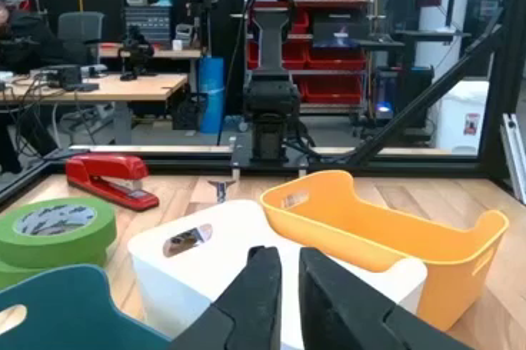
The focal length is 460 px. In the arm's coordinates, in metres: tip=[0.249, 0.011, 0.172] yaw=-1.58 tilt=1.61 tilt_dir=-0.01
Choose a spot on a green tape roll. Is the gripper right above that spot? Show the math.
Green tape roll: at (50, 232)
Spot straight below the gripper: below the image
Offset right in the image ≈ -0.206 m
Offset up in the image ≈ 0.320 m
Image right, in the arm's axes = (cos(yaw), sin(yaw)) = (cos(-1.58), sin(-1.58)) = (-0.009, -1.000)
Image up, in the arm's axes = (-sin(yaw), cos(yaw)) = (1.000, -0.009)
Move = offset right × image right + offset up × image up = -0.206 × (-0.009, -1.000) + 0.320 × (1.000, -0.009) = (0.322, 0.203) m
New position = tip + move = (0.249, 0.011) + (0.322, 0.203) = (0.571, 0.214) m
Distance to move = √(0.322² + 0.203²) = 0.381 m
Lined up (within 0.02 m)? 0.381 ≥ 0.02, so no
